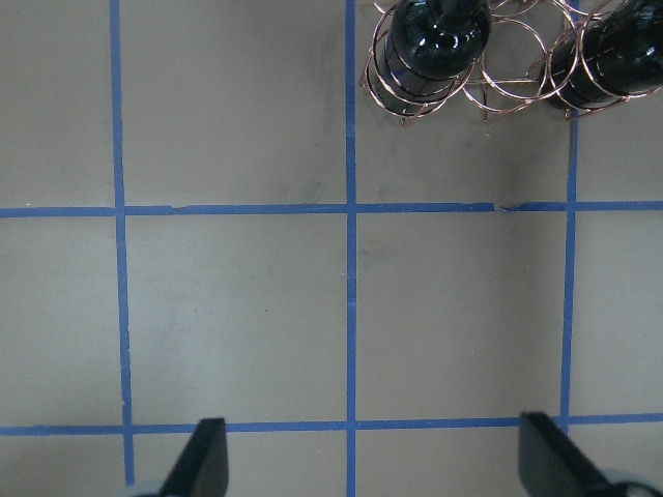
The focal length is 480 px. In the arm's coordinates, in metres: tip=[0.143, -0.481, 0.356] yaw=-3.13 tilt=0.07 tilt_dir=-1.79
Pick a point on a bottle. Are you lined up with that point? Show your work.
Bottle: pixel (623, 44)
Going straight down, the gripper lands at: (340, 294)
Offset right in the image ~ 0.209 m
Offset up in the image ~ 0.204 m
Image right, in the arm's axes = (cos(yaw), sin(yaw)) = (cos(-3.13), sin(-3.13)) = (-1.000, -0.012)
Image up, in the arm's axes = (-sin(yaw), cos(yaw)) = (0.012, -1.000)
Move = offset right * image right + offset up * image up = 0.209 * (-1.000, -0.012) + 0.204 * (0.012, -1.000) = (-0.207, -0.207) m
Goal = tip + move = (0.143, -0.481) + (-0.207, -0.207) = (-0.064, -0.688) m
Distance to move = sqrt((-0.207)**2 + (-0.207)**2) = 0.293 m
Lined up (within 0.02 m)? 0.293 >= 0.02, so no
